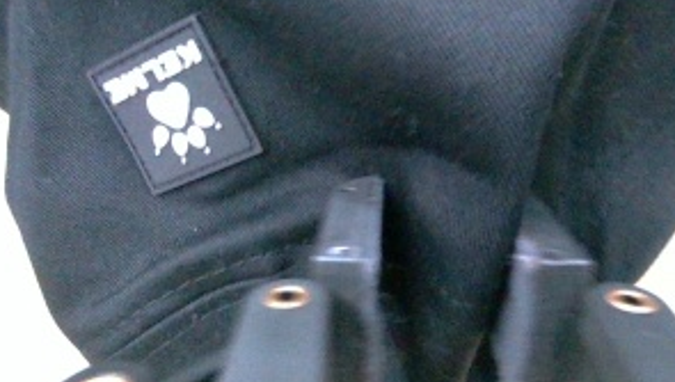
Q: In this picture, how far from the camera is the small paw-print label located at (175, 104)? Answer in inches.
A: about 4.2 inches
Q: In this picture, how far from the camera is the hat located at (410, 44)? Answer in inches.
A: about 3.1 inches
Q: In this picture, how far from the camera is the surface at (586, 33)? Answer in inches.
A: about 3.1 inches
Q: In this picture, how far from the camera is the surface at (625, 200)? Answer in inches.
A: about 4.4 inches
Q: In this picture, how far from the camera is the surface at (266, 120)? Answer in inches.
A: about 3.9 inches
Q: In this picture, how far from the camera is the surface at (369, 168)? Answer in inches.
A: about 3.8 inches
